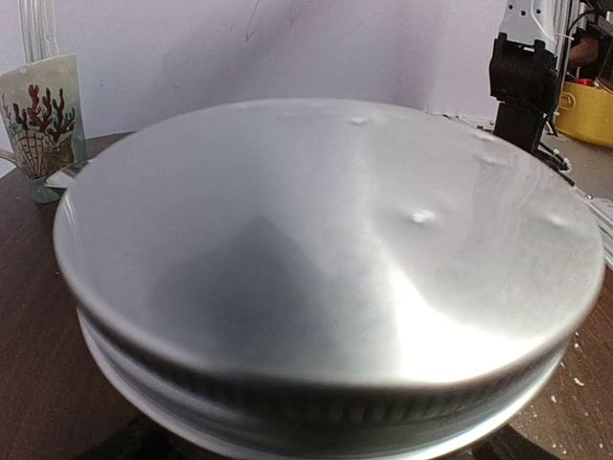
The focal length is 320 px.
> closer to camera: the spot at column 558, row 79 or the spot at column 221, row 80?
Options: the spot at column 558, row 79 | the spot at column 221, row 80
the spot at column 558, row 79
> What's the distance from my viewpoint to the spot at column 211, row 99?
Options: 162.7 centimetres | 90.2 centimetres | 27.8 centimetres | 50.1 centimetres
50.1 centimetres
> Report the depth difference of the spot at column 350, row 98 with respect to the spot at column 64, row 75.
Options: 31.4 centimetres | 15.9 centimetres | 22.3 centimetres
31.4 centimetres
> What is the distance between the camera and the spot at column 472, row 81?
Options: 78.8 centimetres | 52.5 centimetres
52.5 centimetres
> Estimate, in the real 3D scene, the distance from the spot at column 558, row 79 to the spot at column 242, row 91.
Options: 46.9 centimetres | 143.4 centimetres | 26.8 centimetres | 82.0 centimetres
46.9 centimetres
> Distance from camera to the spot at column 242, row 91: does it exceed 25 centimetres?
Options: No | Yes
Yes
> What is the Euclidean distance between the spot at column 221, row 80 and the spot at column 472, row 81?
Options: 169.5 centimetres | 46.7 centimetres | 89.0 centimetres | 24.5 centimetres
46.7 centimetres
